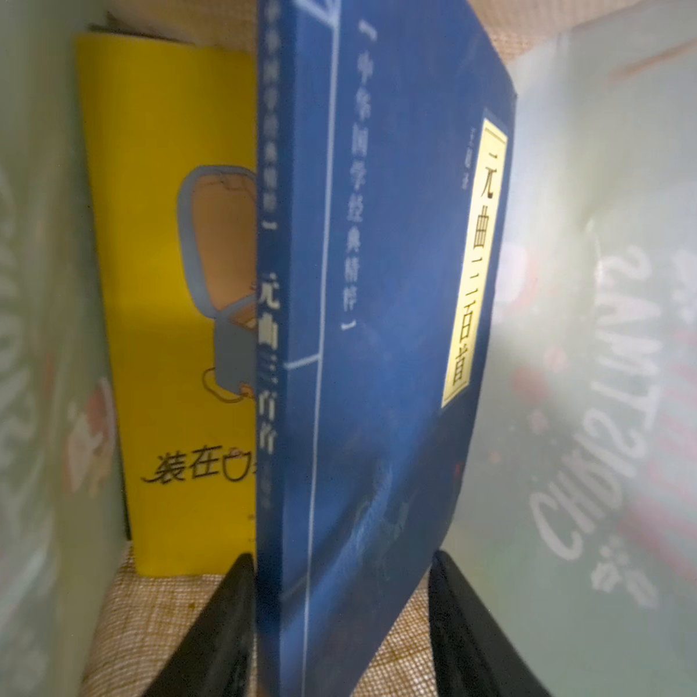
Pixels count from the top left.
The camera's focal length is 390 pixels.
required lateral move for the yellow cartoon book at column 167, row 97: Left
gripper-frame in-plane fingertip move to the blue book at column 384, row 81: 0.8 cm right; 9.6 cm up
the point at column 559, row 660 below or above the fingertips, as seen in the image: Below
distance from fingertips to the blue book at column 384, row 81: 9.9 cm
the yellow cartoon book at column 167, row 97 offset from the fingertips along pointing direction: 9.3 cm
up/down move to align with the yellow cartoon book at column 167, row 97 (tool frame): 9.9 cm up
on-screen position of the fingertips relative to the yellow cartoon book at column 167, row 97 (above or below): Below
